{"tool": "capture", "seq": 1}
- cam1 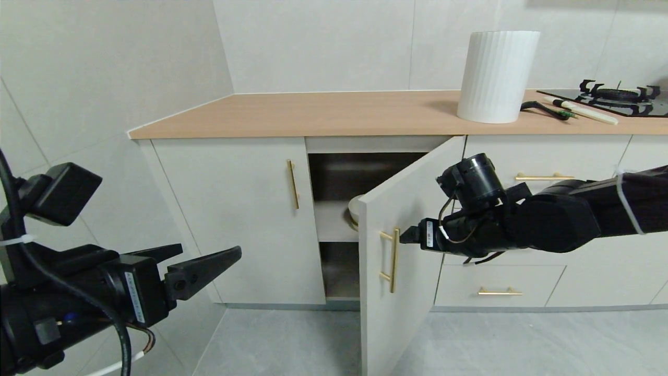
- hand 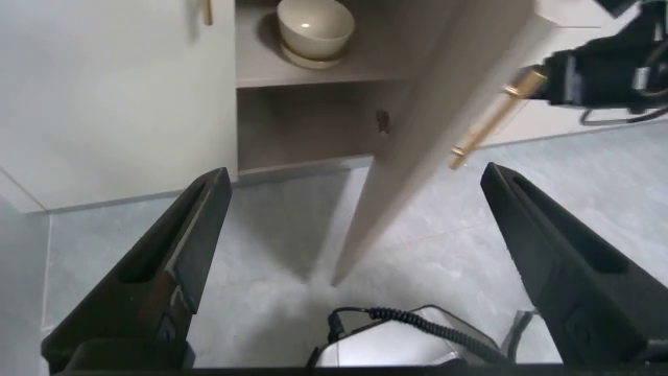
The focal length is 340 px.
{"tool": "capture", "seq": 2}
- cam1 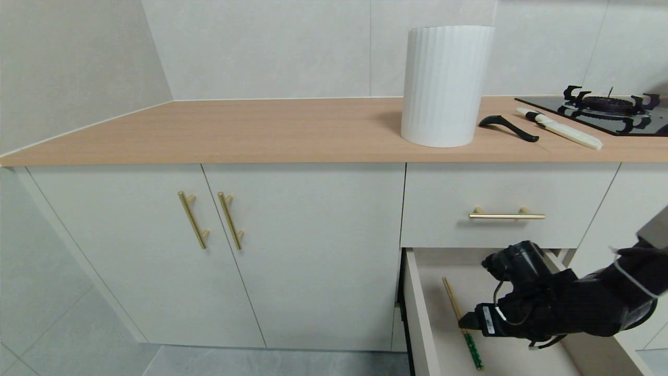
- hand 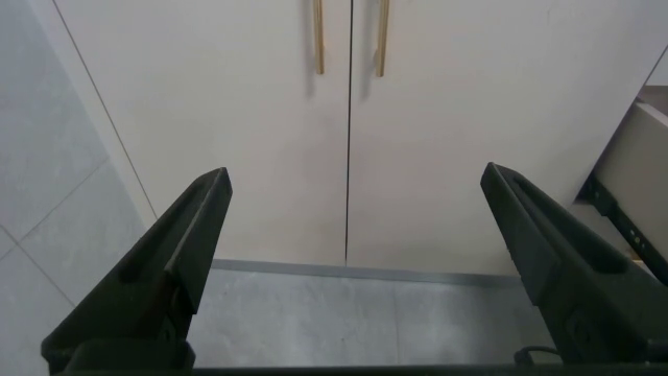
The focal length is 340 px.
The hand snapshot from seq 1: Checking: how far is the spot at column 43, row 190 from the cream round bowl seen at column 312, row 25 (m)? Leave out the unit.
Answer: 0.590
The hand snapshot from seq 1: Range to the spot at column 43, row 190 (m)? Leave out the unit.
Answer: 0.629
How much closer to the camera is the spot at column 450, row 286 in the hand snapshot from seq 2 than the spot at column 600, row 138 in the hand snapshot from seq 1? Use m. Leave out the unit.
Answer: 0.579
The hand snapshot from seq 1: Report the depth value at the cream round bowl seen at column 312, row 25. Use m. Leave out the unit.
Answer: 0.622
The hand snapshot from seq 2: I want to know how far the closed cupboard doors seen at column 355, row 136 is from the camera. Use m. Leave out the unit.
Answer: 0.532
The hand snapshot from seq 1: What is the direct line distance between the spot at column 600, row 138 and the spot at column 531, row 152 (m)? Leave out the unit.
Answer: 0.411
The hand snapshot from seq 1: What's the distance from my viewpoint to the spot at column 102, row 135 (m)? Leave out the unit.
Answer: 0.561
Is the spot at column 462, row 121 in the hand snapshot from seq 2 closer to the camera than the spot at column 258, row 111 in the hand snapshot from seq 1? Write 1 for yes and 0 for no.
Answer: 1
